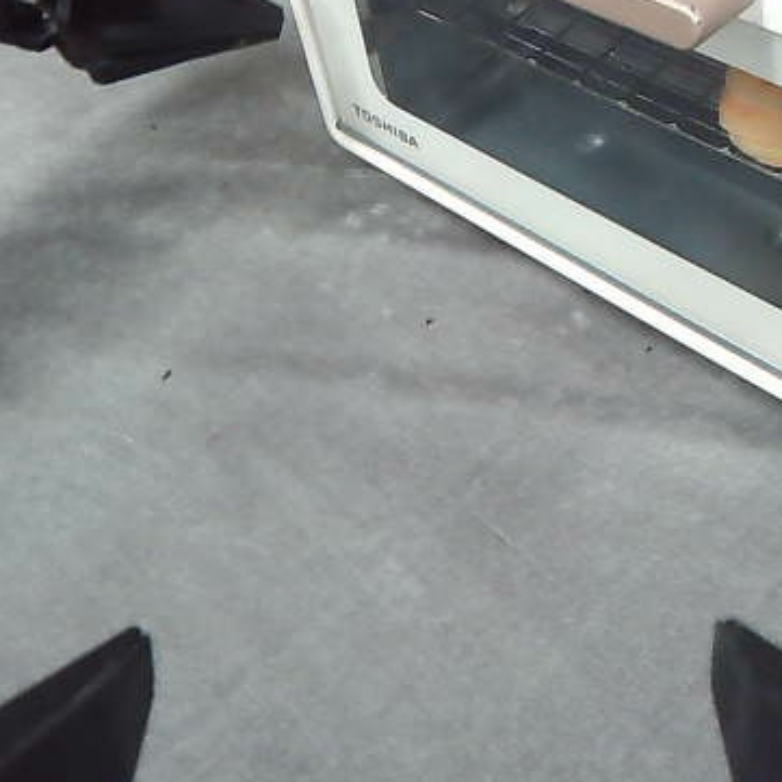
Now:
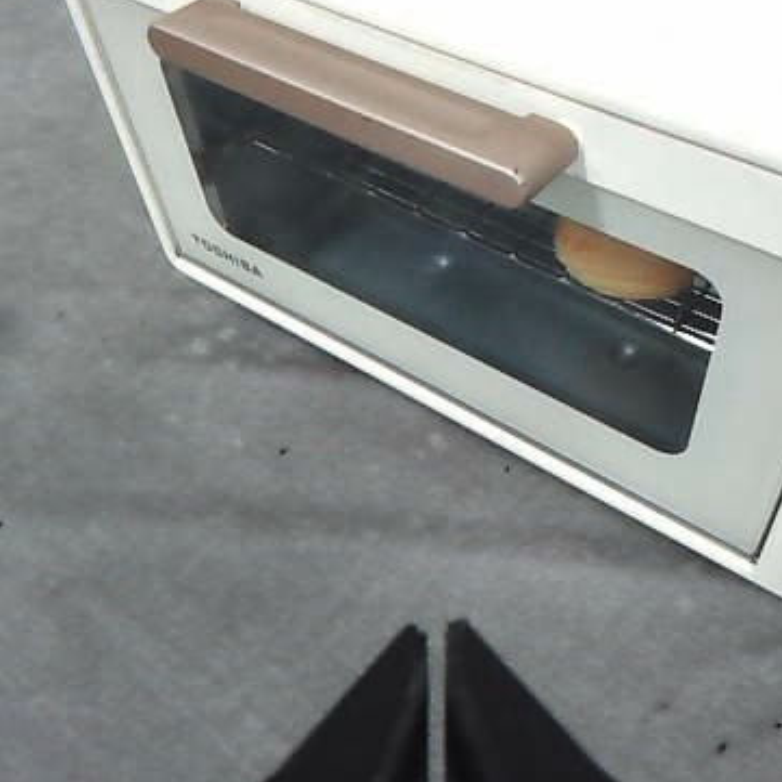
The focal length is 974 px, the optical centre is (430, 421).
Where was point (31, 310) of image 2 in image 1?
[198, 180]
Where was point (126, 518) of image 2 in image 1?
[281, 375]
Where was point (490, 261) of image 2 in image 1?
[648, 138]
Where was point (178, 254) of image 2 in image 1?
[338, 126]
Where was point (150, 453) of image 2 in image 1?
[305, 317]
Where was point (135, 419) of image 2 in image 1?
[291, 284]
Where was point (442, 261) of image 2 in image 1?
[598, 140]
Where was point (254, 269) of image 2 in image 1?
[412, 141]
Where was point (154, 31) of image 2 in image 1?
out of view
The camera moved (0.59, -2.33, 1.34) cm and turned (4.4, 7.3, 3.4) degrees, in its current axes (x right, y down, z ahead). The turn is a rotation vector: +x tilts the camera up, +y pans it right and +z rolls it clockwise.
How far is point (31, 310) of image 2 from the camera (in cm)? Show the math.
Same point in image 1: (198, 180)
Lens distortion: small
With the camera's turn undone = (198, 180) rotated by (-4.4, -7.3, -3.4) degrees = (55, 268)
Parallax in y = 268 - 310 = -42 px
Pixels from centre = 268 - 421 = -153 px
Depth = (focal length * move down - pixels from centre * move ahead) / parallax = (974 * (-2.33) - (-153) * 1.34) / (-42) = (-2269.42 - (-205.02)) / (-42) = -2064.4 / (-42) = 49.2 cm
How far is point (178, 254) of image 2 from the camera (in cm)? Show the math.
Same point in image 1: (338, 126)
Lens distortion: small
With the camera's turn undone = (338, 126) rotated by (-4.4, -7.3, -3.4) degrees = (198, 210)
Parallax in y = 210 - 254 = -44 px
Pixels from centre = 210 - 421 = -211 px
Depth = (focal length * move down - pixels from centre * move ahead) / parallax = (974 * (-2.33) - (-211) * 1.34) / (-44) = (-2269.42 - (-282.74)) / (-44) = -1986.68 / (-44) = 45.2 cm
